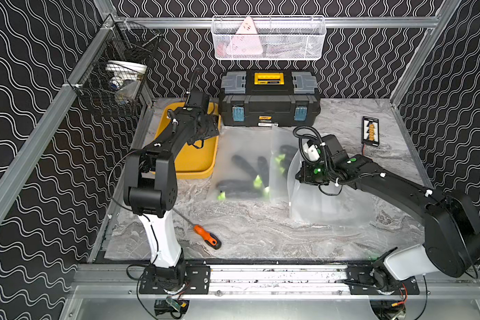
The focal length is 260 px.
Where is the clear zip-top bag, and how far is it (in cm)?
(241, 172), 97.5 cm
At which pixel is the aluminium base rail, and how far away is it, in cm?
(97, 281), 76.8 cm
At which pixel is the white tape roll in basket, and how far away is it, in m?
(121, 70), 0.808 m
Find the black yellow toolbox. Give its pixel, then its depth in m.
(260, 99), 0.999 m
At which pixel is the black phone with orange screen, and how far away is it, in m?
(369, 125), 1.109 m
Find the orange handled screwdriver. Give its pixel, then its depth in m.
(209, 238), 0.808 m
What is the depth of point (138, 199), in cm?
52.2
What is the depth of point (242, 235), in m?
0.845
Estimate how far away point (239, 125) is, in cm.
110.2
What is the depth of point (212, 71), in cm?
115.8
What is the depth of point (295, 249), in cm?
81.7
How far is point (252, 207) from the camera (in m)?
0.902
